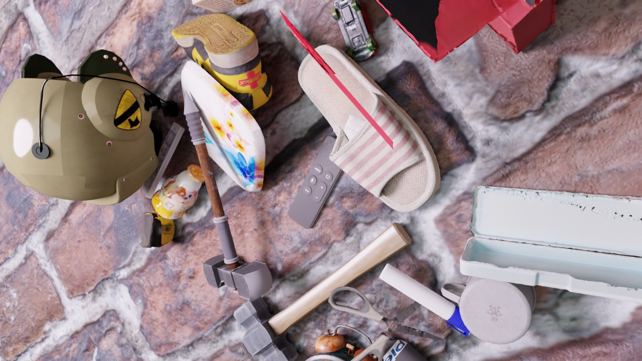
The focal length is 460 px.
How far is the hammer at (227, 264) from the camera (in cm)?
71.3
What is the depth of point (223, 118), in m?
0.697
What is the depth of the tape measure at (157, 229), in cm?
83.4
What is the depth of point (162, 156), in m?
0.805
